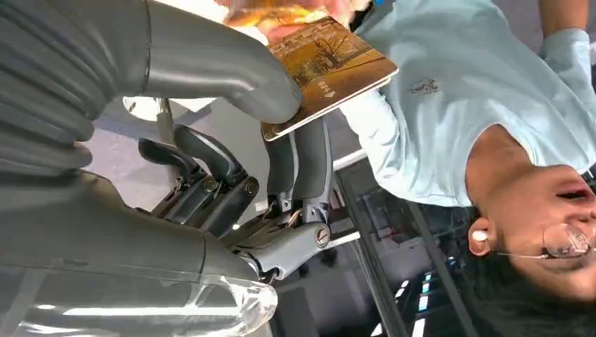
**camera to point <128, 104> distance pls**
roughly 154.0 cm

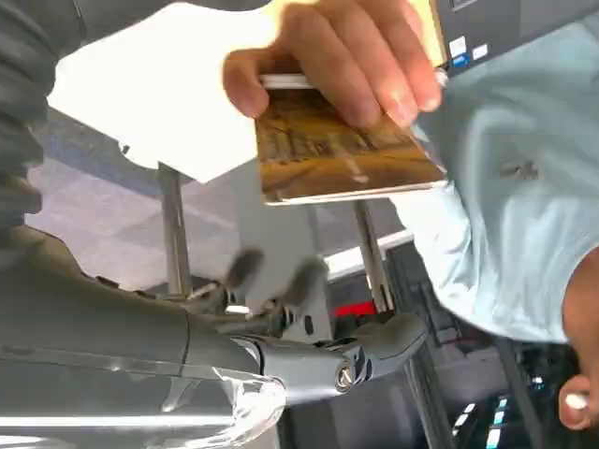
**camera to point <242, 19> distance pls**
roughly 37.1 cm

